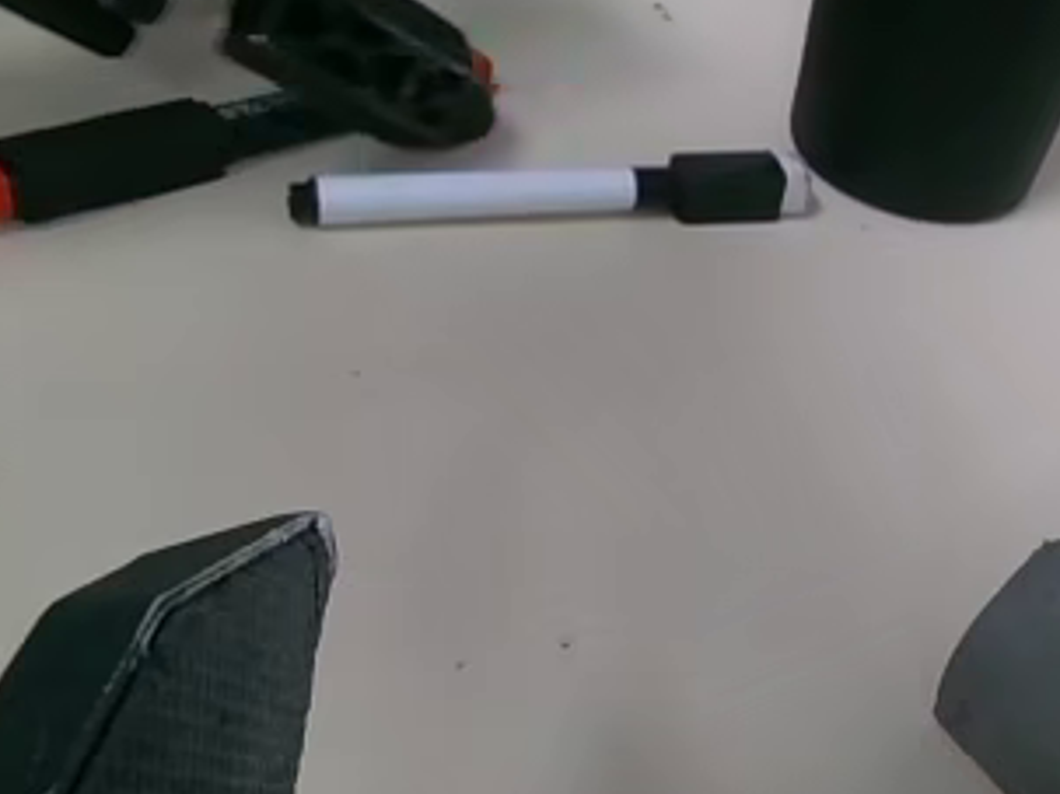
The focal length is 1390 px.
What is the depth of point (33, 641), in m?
0.072
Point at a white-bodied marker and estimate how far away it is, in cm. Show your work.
Position in the image: (746, 187)
Endpoints: (291, 191), (809, 186)
Span in pixels = √((809 − 291)² + (191 − 186)²) = 518 px
Real span ≈ 10.9 cm
Distance = focal length × real span ÷ span in pixels = 1390 × 10.9 ÷ 518 = 29.2 cm
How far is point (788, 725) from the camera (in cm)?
19.9
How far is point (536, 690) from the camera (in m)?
0.197
